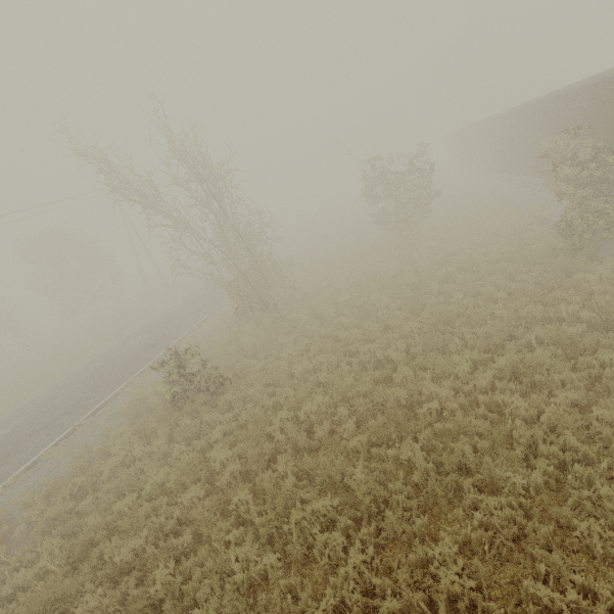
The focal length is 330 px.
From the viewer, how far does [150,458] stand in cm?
886

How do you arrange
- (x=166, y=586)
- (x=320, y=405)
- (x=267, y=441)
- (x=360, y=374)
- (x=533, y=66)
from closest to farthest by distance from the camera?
(x=166, y=586) → (x=267, y=441) → (x=320, y=405) → (x=360, y=374) → (x=533, y=66)

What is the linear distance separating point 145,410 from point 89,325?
25313 mm

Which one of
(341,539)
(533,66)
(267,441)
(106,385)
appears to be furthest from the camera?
(533,66)

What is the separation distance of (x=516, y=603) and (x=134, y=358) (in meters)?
18.2

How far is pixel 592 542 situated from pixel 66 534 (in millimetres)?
10211

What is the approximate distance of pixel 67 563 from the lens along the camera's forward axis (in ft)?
22.9

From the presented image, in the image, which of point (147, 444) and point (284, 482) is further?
point (147, 444)

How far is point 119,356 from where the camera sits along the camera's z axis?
748 inches

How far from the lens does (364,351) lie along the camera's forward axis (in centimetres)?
1072

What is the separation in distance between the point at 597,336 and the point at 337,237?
75.8ft

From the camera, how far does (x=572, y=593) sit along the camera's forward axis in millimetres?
3938

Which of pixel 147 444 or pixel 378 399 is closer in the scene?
pixel 378 399

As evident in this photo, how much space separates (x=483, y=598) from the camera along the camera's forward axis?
14.3 feet

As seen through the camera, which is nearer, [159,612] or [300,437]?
[159,612]

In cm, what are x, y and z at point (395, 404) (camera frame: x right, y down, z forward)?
(204, 225, 758)

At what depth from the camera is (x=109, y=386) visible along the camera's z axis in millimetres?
15126

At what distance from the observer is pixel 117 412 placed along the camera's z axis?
1265cm
